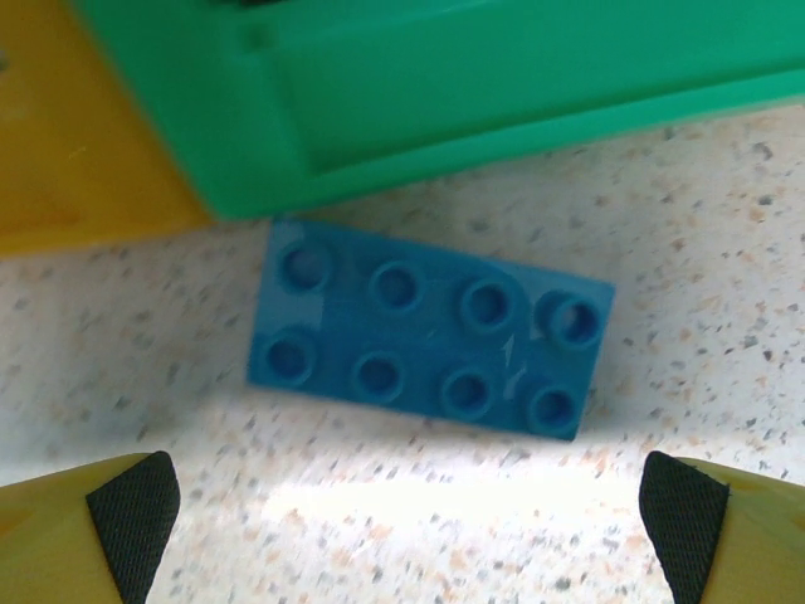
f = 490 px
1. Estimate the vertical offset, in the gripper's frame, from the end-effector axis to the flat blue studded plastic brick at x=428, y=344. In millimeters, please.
up 26 mm
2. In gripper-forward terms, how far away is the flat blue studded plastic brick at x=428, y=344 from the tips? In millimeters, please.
about 8 mm
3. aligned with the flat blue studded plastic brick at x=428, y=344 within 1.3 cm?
no
